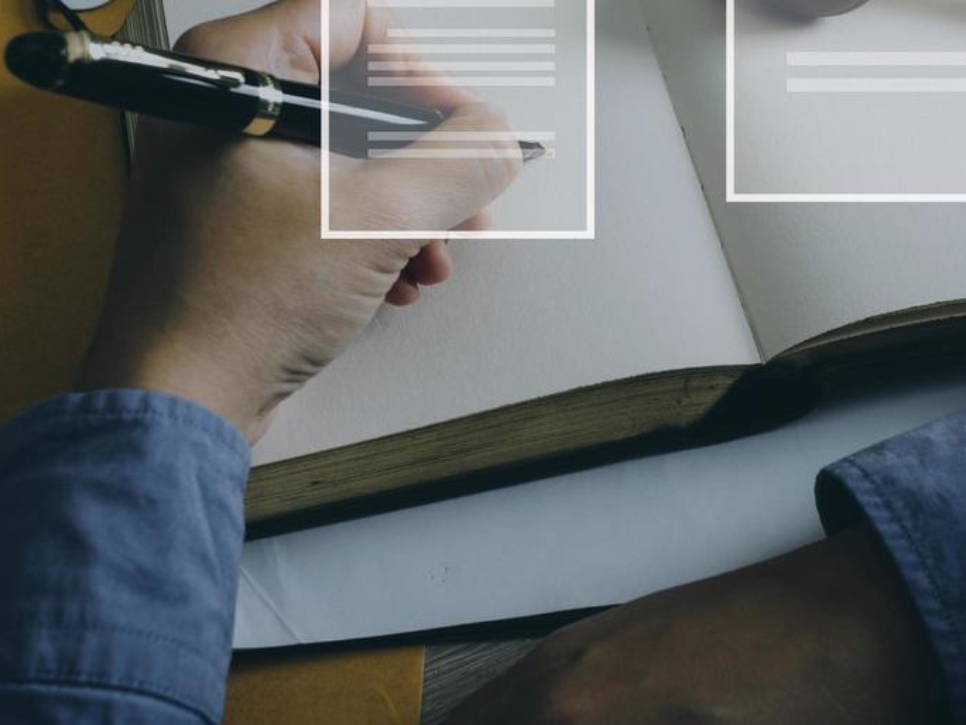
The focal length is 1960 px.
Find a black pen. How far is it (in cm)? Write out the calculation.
Pixel: (216, 95)
Endpoints: (4, 54), (544, 153)
Span in pixels = sqrt((544 - 4)^2 + (153 - 54)^2) = 549 px
Real span: about 14.1 cm
Depth = focal length * real span / span in pixels = 1960 * 14.1 / 549 = 50.3 cm
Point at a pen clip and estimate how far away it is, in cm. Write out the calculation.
Pixel: (170, 64)
Endpoints: (85, 43), (260, 85)
Span in pixels = sqrt((260 - 85)^2 + (85 - 43)^2) = 180 px
Real span: about 4.6 cm
Depth = focal length * real span / span in pixels = 1960 * 4.6 / 180 = 50.1 cm
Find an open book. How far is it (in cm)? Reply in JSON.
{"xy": [685, 233], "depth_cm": 54.3}
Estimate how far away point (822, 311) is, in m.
0.521
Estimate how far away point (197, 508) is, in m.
0.480
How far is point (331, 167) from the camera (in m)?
0.535
